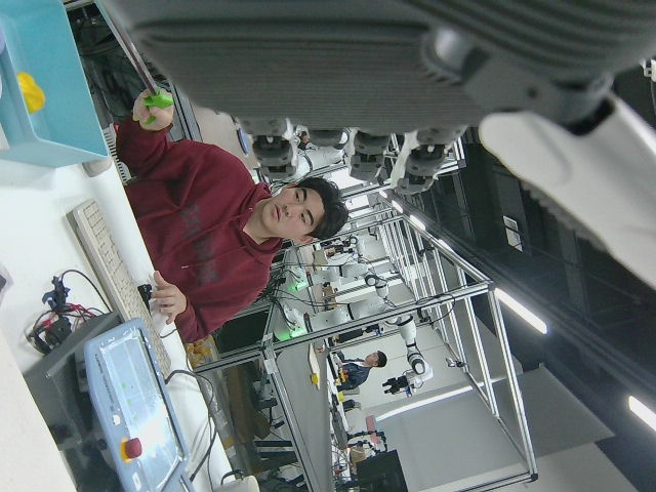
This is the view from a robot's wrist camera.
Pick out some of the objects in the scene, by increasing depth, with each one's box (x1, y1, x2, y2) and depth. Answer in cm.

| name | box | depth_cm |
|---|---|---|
| yellow object | [16, 72, 45, 114] | 85.6 |
| blue plastic bin | [0, 0, 108, 167] | 92.5 |
| white keyboard | [68, 200, 171, 376] | 95.1 |

